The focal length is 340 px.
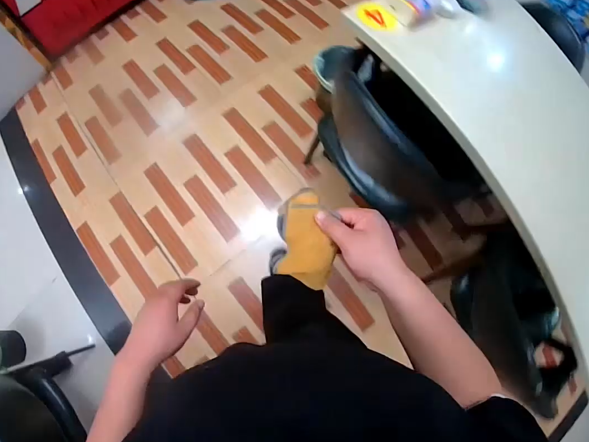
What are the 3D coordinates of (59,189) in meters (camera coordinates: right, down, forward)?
(-1.096, -0.185, 1.336)

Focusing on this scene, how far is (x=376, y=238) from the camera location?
0.366 metres

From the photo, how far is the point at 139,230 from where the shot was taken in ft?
4.327

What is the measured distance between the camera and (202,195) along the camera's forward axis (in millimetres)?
1340

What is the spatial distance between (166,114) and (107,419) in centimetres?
135.6

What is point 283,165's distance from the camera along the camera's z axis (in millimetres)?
1394

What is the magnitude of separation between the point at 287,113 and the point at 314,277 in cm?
116.1

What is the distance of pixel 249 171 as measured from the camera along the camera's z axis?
1375 millimetres

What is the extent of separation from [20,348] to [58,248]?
1122mm

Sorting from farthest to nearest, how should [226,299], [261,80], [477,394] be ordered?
[261,80] → [226,299] → [477,394]

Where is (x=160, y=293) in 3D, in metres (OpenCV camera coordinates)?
(-0.167, 0.088, 0.395)

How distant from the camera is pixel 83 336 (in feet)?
3.989

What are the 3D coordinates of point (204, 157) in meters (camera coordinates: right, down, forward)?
(-0.369, -0.271, 1.371)

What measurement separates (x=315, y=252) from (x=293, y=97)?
1.205m

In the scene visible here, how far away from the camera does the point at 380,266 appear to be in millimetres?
358

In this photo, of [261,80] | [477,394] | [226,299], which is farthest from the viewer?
[261,80]

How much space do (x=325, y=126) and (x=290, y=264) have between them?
0.715 metres

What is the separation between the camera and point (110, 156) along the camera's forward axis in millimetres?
1395

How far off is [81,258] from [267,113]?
154.5 cm

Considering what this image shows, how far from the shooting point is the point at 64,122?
1417 mm

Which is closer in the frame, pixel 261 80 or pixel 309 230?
pixel 309 230

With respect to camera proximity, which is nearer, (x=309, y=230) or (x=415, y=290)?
(x=415, y=290)
